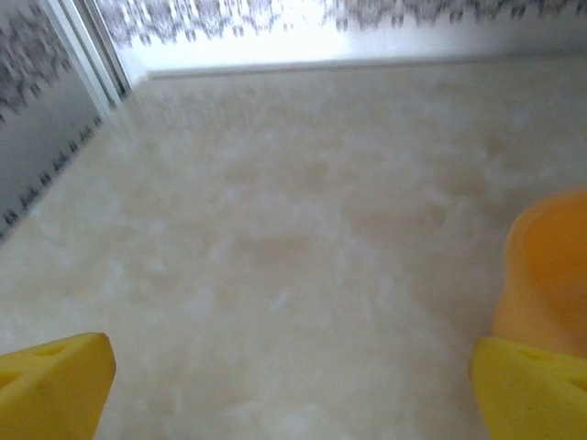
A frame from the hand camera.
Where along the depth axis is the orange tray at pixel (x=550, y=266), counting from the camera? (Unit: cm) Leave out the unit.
19.1
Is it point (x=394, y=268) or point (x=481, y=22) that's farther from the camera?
point (x=481, y=22)
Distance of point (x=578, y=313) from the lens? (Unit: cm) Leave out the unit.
18.4
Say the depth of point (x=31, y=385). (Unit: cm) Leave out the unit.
6.7
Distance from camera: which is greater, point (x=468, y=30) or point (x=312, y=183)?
point (x=468, y=30)
